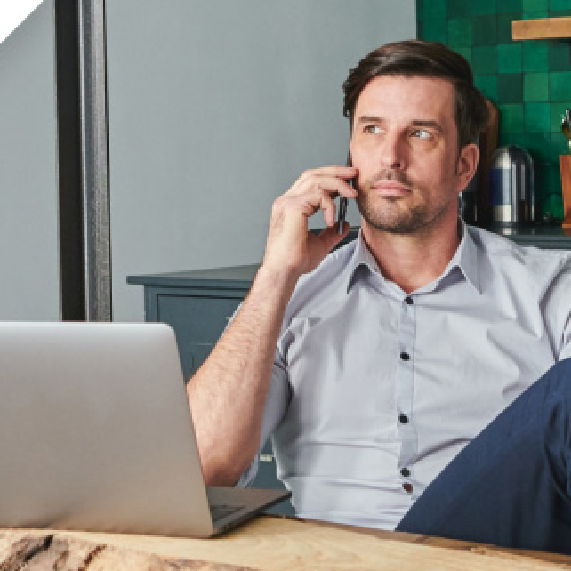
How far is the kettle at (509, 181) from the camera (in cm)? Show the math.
Edge pixels: (511, 145), (511, 227)
Actual size ≈ 26.7 cm
Size in the image = 227 - 145 = 82 px
Focal length ≈ 1430 px
Distance from the camera = focal length · actual size / size in the image = 1430 · 26.7 / 82 = 465.6 cm
